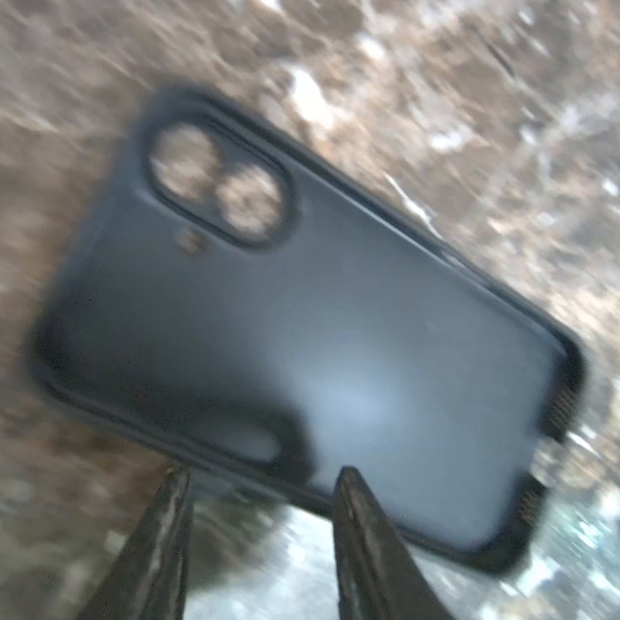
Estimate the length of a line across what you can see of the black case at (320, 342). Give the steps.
Real size ~ 8.0 cm
Edges: (256, 489), (382, 204)
Size in the image = sqrt((382 - 256)**2 + (489 - 204)**2) = 312 px
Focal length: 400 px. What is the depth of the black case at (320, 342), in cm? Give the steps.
Depth = focal length * real size / size in the image = 400 * 8.0 / 312 = 10.3 cm
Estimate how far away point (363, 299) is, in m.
0.112
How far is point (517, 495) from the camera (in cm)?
12.6
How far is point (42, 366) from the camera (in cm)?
9.0
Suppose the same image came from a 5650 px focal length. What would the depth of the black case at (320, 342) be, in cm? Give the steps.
Depth = focal length * real size / size in the image = 5650 * 8.0 / 312 = 144.9 cm
